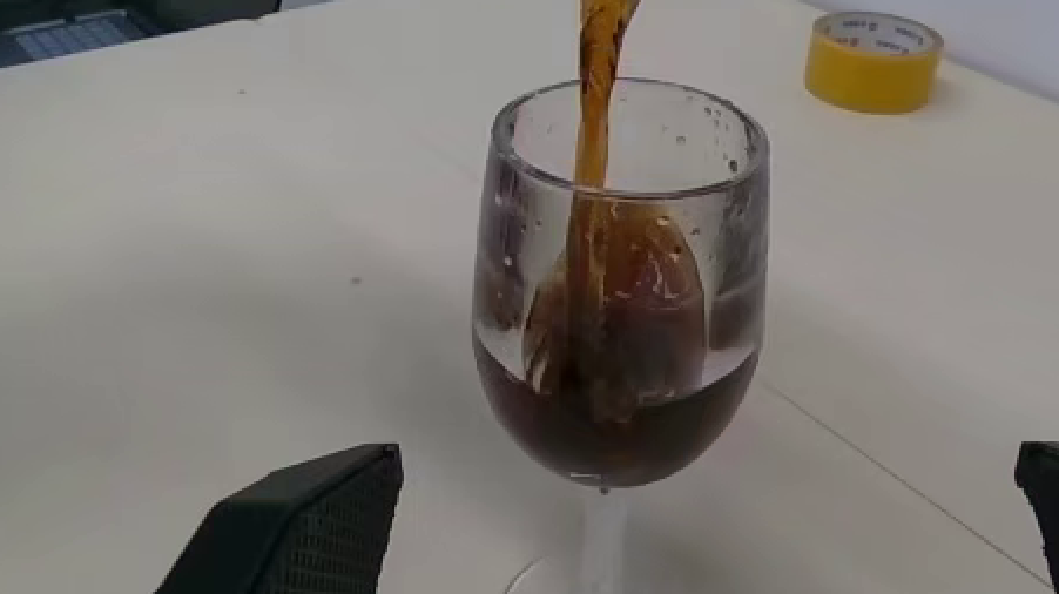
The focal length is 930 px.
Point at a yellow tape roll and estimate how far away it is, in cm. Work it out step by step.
Pixel: (869, 59)
Edge pixels: (807, 47), (935, 79)
Apparent size = √((935 - 807)² + (79 - 47)²) = 132 px
Real size ≈ 9.0 cm
Depth = focal length · real size / apparent size = 930 · 9.0 / 132 = 63.4 cm
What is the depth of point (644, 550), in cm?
32.9
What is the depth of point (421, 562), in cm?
31.9
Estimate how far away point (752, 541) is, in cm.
33.6
